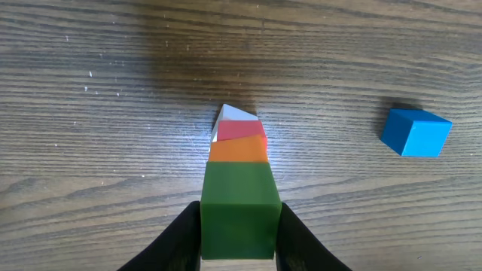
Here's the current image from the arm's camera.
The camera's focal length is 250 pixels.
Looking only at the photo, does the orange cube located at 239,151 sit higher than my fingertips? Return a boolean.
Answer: true
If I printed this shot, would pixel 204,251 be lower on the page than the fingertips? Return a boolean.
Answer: true
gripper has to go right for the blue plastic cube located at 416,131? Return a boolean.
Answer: true
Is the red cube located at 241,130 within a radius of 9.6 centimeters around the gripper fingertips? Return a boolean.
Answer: true
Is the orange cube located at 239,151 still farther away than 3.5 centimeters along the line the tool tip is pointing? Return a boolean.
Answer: false
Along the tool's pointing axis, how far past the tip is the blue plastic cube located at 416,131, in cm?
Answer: about 6.9 centimeters
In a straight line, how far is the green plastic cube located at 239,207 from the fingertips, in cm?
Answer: about 2.2 centimeters
